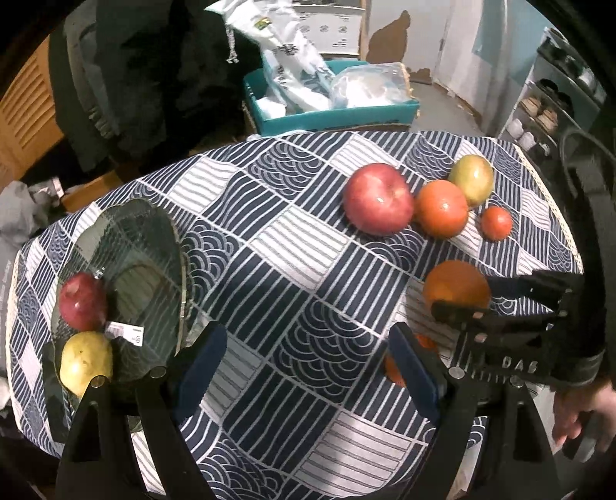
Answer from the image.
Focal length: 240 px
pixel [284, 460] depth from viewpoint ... 13.3 centimetres
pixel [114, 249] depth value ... 22.8 centimetres
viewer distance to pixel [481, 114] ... 103.7 centimetres
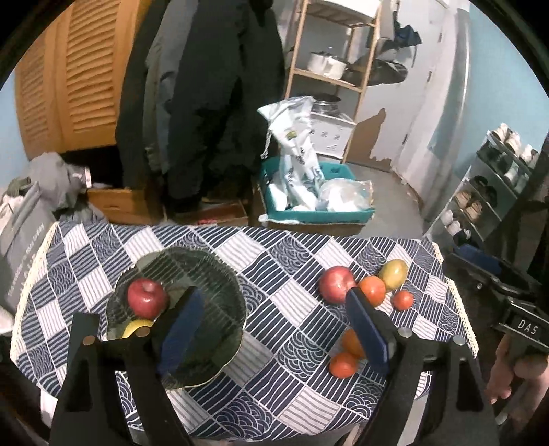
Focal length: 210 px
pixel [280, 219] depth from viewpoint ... 57.6 centimetres
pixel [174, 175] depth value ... 52.4 centimetres
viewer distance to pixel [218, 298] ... 34.6 centimetres
